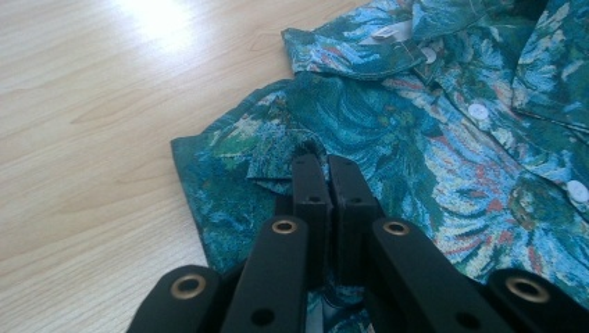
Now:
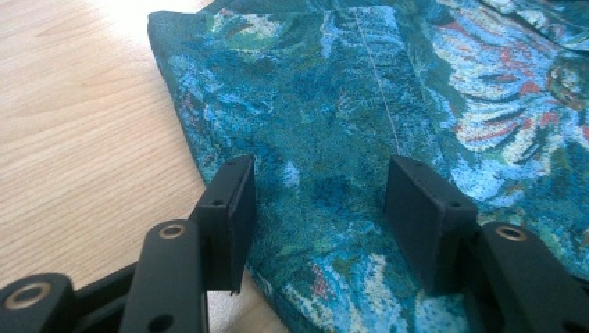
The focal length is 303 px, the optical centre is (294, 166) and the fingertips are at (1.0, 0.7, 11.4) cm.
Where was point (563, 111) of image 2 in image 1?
[517, 231]
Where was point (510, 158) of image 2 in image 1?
[471, 273]
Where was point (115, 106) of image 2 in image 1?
[149, 207]
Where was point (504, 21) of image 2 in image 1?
[481, 137]
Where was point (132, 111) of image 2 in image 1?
[164, 214]
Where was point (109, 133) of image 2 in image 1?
[145, 236]
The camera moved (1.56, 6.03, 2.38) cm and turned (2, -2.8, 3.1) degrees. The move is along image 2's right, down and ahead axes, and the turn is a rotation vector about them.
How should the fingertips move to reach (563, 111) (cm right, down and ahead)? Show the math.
In image 1: (517, 231)
Lens distortion: small
Without the rotation = (517, 231) rotated by (-2, 2.8, -3.1) degrees = (546, 232)
Disparity in y = 232 - 111 = 121 px
Pixels from centre = 232 - 166 = 66 px
Depth = (focal length * move down - pixels from centre * move ahead) / disparity = (303 * 6.03 - 66 * 2.38) / 121 = (1827.09 - 157.08) / 121 = 1670.01 / 121 = 13.8 cm
Right of the camera = (x - centre x) * depth / focal length = (563 - 294) * 13.8 / 303 = 12.3 cm
Down from the camera = (y - centre y) * depth / focal length = (111 - 166) * 13.8 / 303 = -2.5 cm
Offset = (right, down, depth) - fingertips = (12.3, -2.5, 13.8) - (1.0, 0.7, 11.4) = (11.3, -3.2, 2.4) cm
Between the fingers? no
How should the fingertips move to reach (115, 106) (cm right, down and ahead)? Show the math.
In image 1: (149, 207)
Lens distortion: small
Without the rotation = (149, 207) rotated by (-2, 2.8, -3.1) degrees = (169, 224)
Disparity in y = 224 - 106 = 118 px
Pixels from centre = 224 - 166 = 58 px
Depth = (focal length * move down - pixels from centre * move ahead) / disparity = (303 * 6.03 - 58 * 2.38) / 118 = (1827.09 - 138.04) / 118 = 1689.05 / 118 = 14.3 cm
Right of the camera = (x - centre x) * depth / focal length = (115 - 294) * 14.3 / 303 = -8.4 cm
Down from the camera = (y - centre y) * depth / focal length = (106 - 166) * 14.3 / 303 = -2.8 cm
Offset = (right, down, depth) - fingertips = (-8.4, -2.8, 14.3) - (1.0, 0.7, 11.4) = (-9.4, -3.5, 2.9) cm
Between the fingers? no
